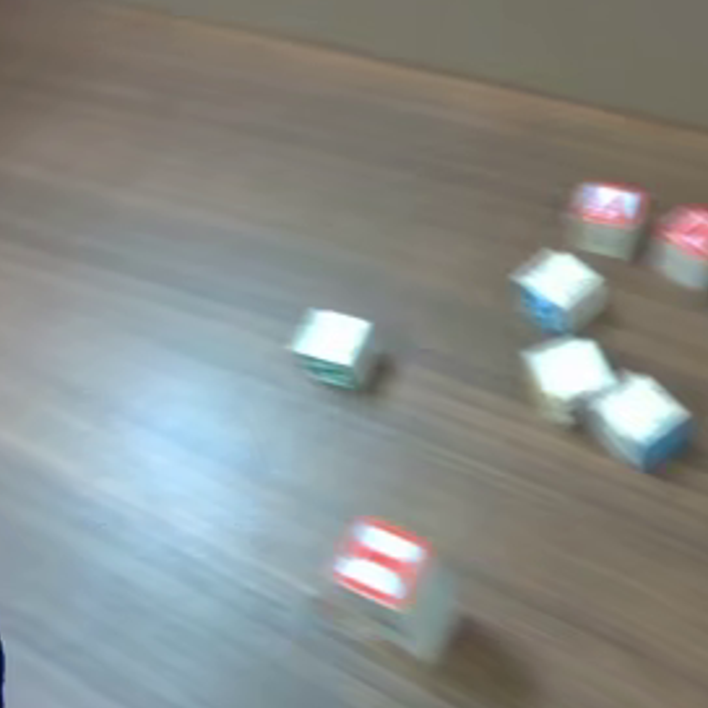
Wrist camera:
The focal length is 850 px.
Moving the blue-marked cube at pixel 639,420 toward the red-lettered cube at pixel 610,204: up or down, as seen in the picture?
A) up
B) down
A
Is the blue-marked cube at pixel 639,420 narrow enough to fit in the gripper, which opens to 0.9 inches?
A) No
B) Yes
A
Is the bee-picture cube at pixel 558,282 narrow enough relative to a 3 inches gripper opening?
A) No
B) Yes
B
